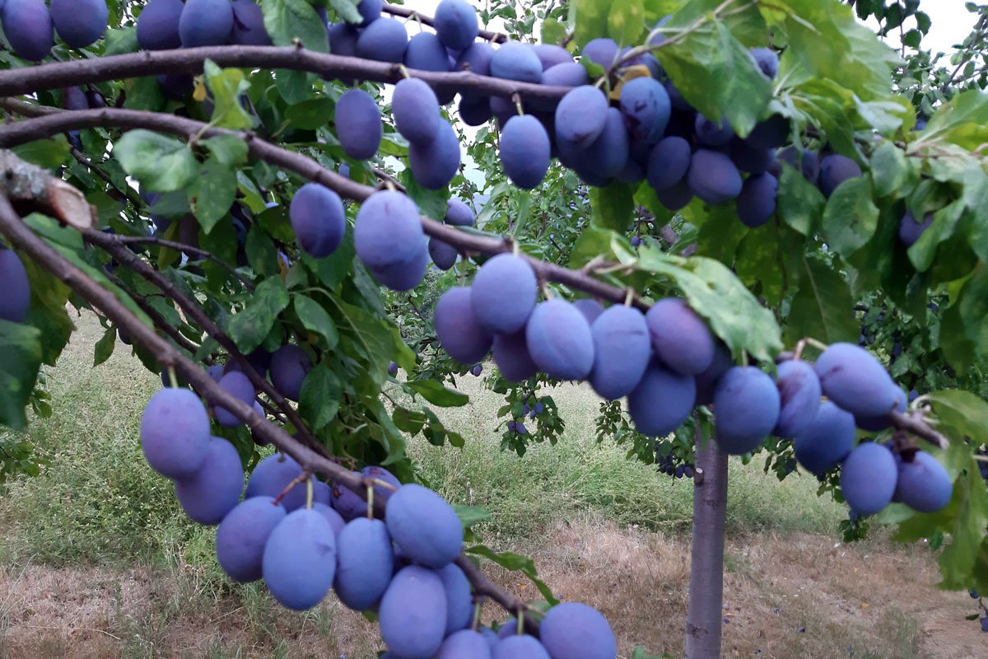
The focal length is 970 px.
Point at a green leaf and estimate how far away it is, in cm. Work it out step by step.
Location: (156, 160)
Endpoints: (114, 144), (197, 176)
Size in the image = √((197 - 114)² + (176 - 144)²) = 89 px
Physical size ≈ 4.3 cm
Depth = focal length · physical size / size in the image = 970 · 4.3 / 89 = 46.9 cm
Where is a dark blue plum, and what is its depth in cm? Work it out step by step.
Location: (300, 559)
Endpoints: (293, 609), (307, 509)
Size in the image = √((307 - 293)² + (609 - 509)²) = 101 px
Physical size ≈ 4.6 cm
Depth = focal length · physical size / size in the image = 970 · 4.6 / 101 = 44.2 cm
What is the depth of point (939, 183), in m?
0.555
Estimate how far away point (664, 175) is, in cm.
54.1
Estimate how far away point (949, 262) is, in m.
0.560
